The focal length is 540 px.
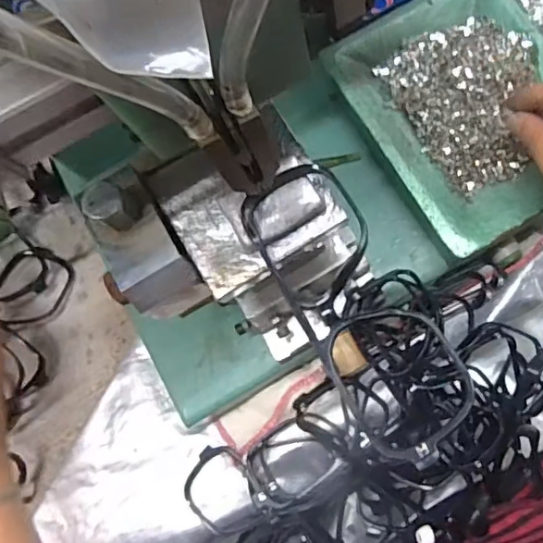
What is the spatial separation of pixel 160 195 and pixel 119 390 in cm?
22.8

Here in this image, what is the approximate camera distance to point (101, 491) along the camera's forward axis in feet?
1.457

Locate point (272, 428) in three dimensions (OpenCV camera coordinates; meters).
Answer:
(0.005, 0.117, 0.422)

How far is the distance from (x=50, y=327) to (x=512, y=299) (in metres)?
0.386

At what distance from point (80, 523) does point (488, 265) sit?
363 millimetres

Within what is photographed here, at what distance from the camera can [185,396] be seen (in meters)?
0.414

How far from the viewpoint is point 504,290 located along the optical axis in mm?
410

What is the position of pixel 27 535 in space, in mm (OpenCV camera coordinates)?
(-145, 162, 374)

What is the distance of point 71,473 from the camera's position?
452 millimetres

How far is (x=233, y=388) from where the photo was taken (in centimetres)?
40.7

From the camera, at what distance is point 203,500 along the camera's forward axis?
1.412 ft

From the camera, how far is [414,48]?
414 millimetres

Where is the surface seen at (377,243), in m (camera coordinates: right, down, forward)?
(0.085, -0.022, 0.409)

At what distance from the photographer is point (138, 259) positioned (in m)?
0.272

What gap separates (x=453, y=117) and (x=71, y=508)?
0.411 metres

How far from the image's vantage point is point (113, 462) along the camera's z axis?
448 millimetres
